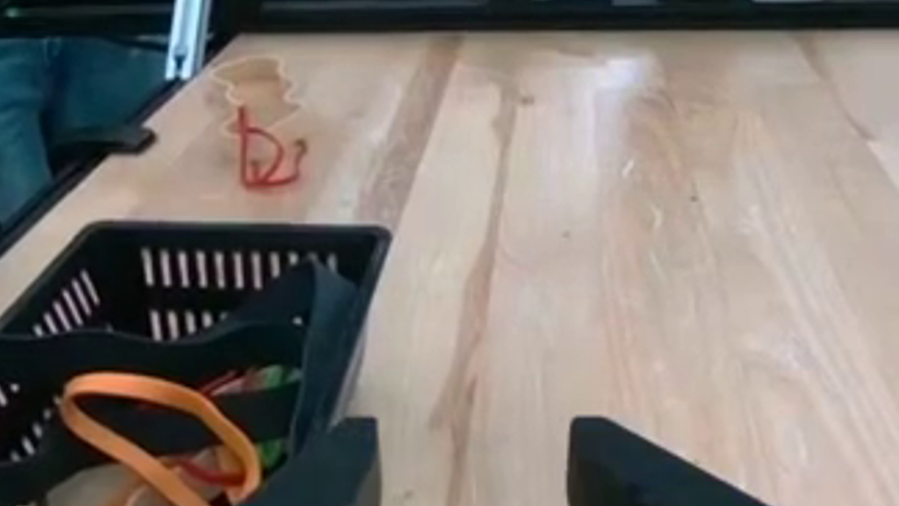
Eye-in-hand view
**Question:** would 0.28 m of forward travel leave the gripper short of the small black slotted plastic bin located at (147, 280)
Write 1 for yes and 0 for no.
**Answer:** 0

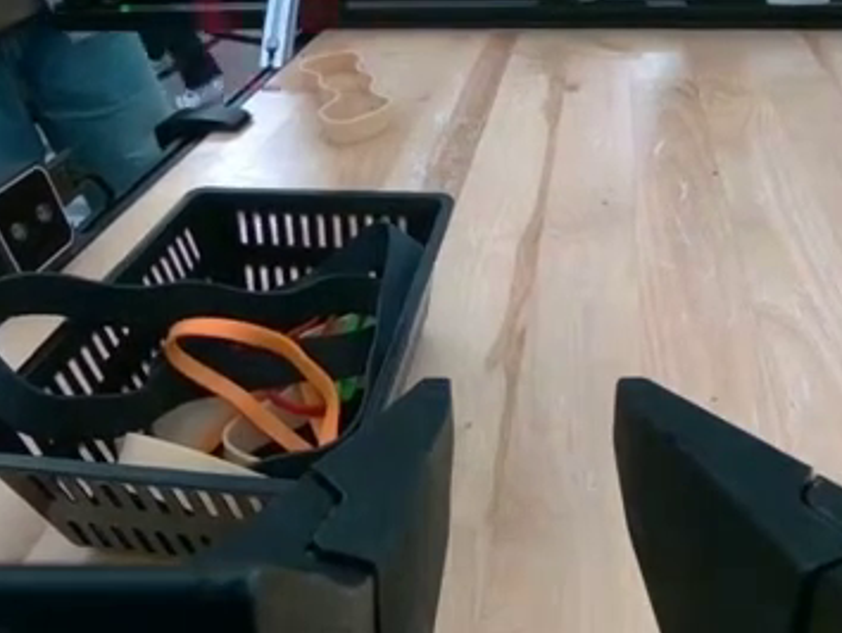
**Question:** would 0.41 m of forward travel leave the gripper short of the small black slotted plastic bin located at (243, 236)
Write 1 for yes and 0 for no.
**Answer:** 0

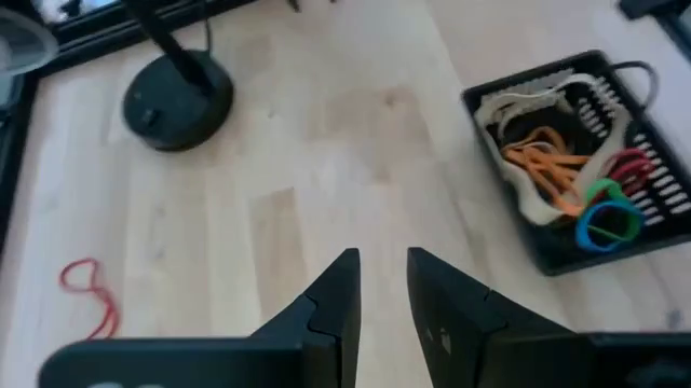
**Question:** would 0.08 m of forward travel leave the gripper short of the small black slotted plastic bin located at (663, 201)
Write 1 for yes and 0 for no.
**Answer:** 1

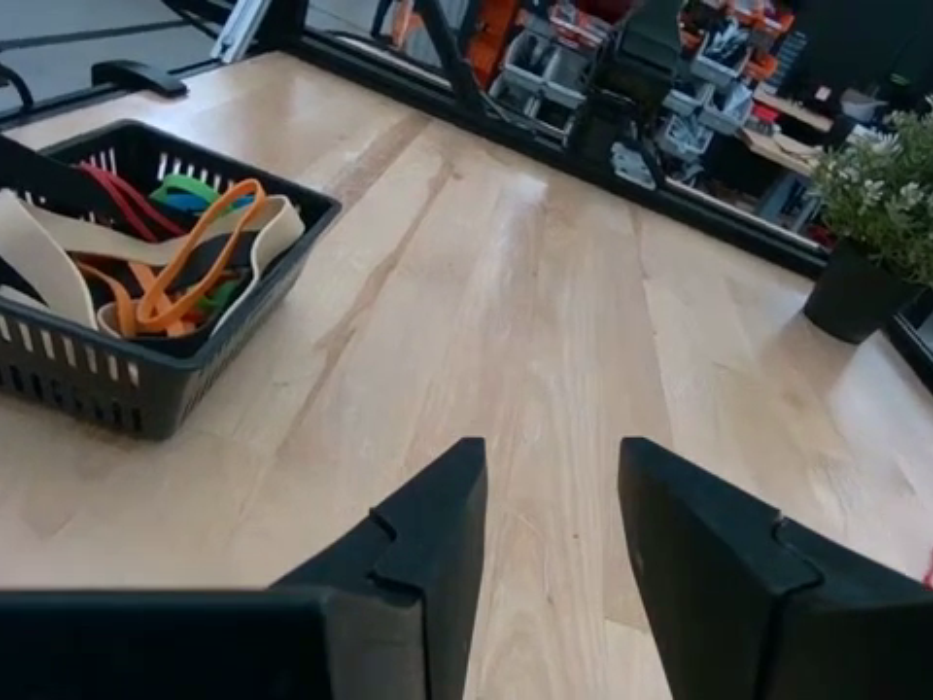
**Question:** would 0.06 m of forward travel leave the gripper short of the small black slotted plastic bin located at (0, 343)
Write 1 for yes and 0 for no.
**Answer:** 1

